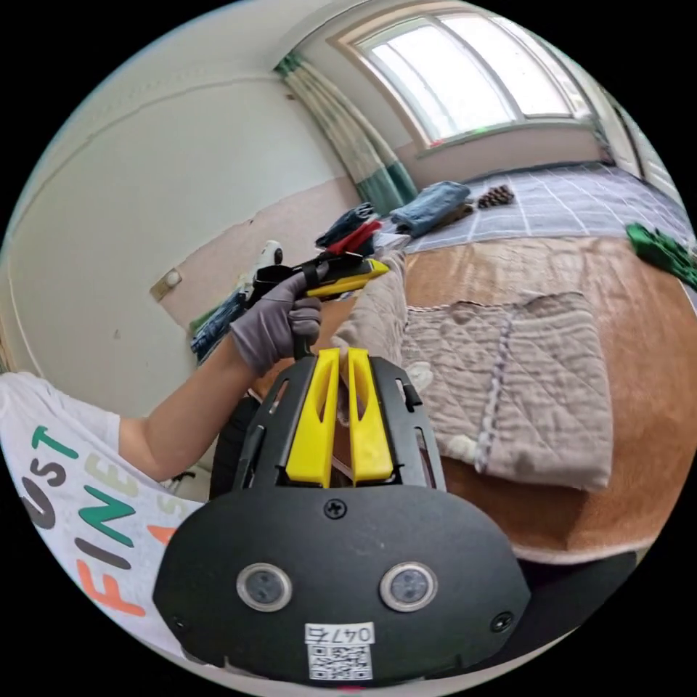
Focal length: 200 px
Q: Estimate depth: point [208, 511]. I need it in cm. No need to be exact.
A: 4 cm
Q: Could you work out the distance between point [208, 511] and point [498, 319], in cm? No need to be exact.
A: 39 cm
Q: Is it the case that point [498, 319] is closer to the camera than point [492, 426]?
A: No
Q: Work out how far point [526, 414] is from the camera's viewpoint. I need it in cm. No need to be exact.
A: 17 cm
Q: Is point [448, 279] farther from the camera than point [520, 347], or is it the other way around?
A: Point [448, 279]
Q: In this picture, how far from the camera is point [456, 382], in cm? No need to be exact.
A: 26 cm
